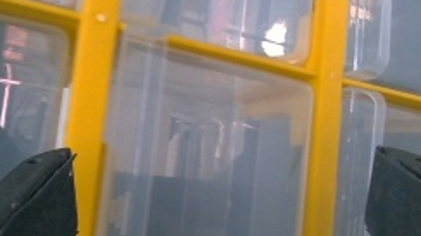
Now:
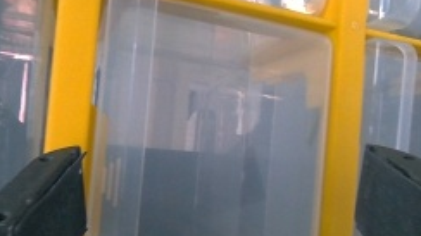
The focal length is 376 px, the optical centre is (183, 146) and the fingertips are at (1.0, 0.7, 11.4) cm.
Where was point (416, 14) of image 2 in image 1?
[385, 68]
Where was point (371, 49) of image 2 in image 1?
[347, 96]
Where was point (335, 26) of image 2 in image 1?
[316, 75]
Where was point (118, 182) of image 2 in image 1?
[127, 213]
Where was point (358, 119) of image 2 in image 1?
[335, 156]
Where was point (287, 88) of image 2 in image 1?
[271, 125]
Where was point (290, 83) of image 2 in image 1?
[274, 121]
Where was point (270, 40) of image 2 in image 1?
[257, 84]
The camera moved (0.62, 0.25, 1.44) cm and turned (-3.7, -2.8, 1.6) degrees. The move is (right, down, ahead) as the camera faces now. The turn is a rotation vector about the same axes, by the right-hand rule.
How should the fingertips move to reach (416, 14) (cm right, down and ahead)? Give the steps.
Same point in image 1: (385, 68)
Lens distortion: small
Without the rotation = (385, 68) rotated by (3.7, 2.8, -1.6) degrees = (410, 34)
Parallax in y = 34 − 14 = 20 px
Pixels from centre = 34 − 146 = -112 px
Depth = (focal length × move down − pixels from centre × move ahead) / parallax = (376 × 0.25 − (-112) × 1.44) / 20 = (94 − (-161.28)) / 20 = 255.28 / 20 = 12.8 cm
Right of the camera = (x − centre x) × depth / focal length = (416 − 183) × 12.8 / 376 = 7.9 cm
Down from the camera = (y − centre y) × depth / focal length = (14 − 146) × 12.8 / 376 = -4.5 cm
Offset = (right, down, depth) − fingertips = (7.9, -4.5, 12.8) − (1.0, 0.7, 11.4) = (6.9, -5.2, 1.4) cm
Between the fingers? no
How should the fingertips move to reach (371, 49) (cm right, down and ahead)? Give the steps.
Same point in image 1: (347, 96)
Lens distortion: small
Without the rotation = (347, 96) rotated by (3.7, 2.8, -1.6) degrees = (370, 65)
Parallax in y = 65 − 49 = 16 px
Pixels from centre = 65 − 146 = -81 px
Depth = (focal length × move down − pixels from centre × move ahead) / parallax = (376 × 0.25 − (-81) × 1.44) / 16 = (94 − (-116.64)) / 16 = 210.64 / 16 = 13.2 cm
Right of the camera = (x − centre x) × depth / focal length = (371 − 183) × 13.2 / 376 = 6.6 cm
Down from the camera = (y − centre y) × depth / focal length = (49 − 146) × 13.2 / 376 = -3.4 cm
Offset = (right, down, depth) − fingertips = (6.6, -3.4, 13.2) − (1.0, 0.7, 11.4) = (5.6, -4.1, 1.8) cm
Between the fingers? no
